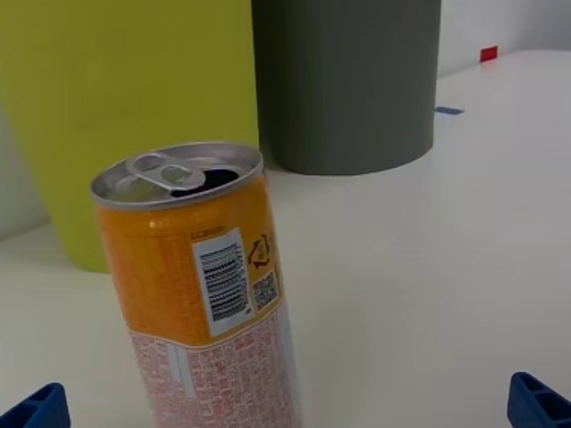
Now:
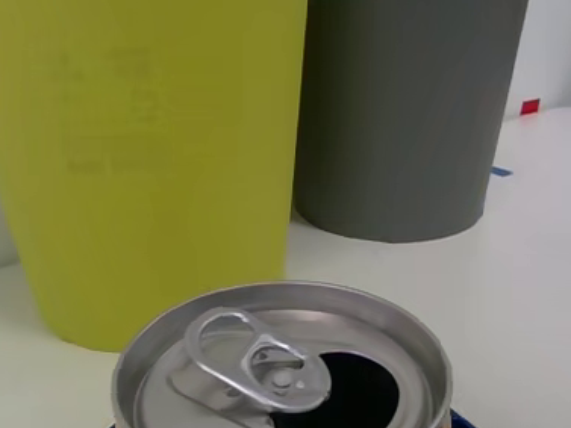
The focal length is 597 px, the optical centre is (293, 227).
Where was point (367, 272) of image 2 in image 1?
[329, 200]
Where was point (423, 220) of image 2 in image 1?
[376, 154]
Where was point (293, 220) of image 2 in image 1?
[271, 168]
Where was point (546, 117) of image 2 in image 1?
[502, 61]
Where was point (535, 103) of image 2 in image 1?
[493, 50]
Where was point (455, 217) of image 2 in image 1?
[403, 149]
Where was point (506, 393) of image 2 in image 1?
[429, 268]
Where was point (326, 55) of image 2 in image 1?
[276, 23]
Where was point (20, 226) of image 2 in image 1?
[44, 181]
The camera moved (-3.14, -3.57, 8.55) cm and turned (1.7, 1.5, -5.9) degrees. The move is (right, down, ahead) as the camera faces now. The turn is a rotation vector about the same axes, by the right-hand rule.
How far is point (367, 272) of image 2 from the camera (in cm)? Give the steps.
Same point in image 1: (329, 200)
Lens distortion: small
With the camera's turn undone = (329, 200) rotated by (-1.7, -1.5, 5.9) degrees = (315, 221)
Parallax in x = 315 - 367 = -52 px
Pixels from centre = 315 - 293 = 22 px
Depth = (focal length * move right - pixels from centre * move ahead) / parallax = (597 * (-3.14) - 22 * 8.55) / (-52) = (-1874.58 - 188.1) / (-52) = -2062.68 / (-52) = 39.7 cm
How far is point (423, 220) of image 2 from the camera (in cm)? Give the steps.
Same point in image 1: (376, 154)
Lens distortion: small
With the camera's turn undone = (376, 154) rotated by (-1.7, -1.5, 5.9) degrees = (366, 180)
Parallax in x = 366 - 423 = -57 px
Pixels from centre = 366 - 293 = 73 px
Depth = (focal length * move right - pixels from centre * move ahead) / parallax = (597 * (-3.14) - 73 * 8.55) / (-57) = (-1874.58 - 624.15) / (-57) = -2498.73 / (-57) = 43.8 cm
